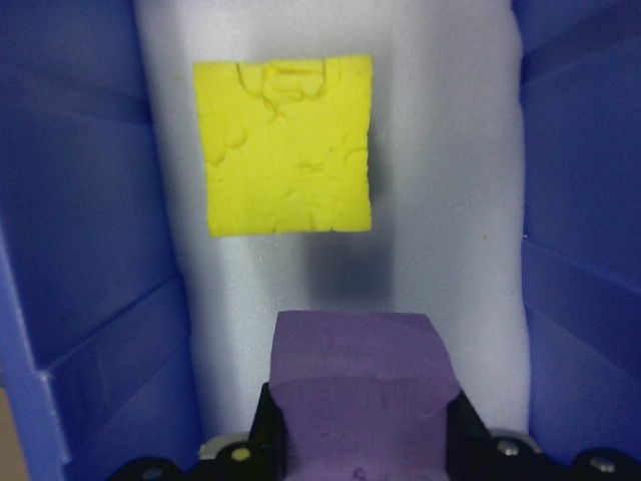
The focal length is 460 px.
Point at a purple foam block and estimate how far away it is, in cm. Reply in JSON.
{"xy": [364, 385], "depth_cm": 13.1}
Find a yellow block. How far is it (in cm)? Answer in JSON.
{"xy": [283, 122], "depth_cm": 15.7}
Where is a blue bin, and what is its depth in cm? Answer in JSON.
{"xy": [87, 251], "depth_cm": 15.8}
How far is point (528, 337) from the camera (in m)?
0.23
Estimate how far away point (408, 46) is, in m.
0.20
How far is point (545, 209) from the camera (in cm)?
19.8
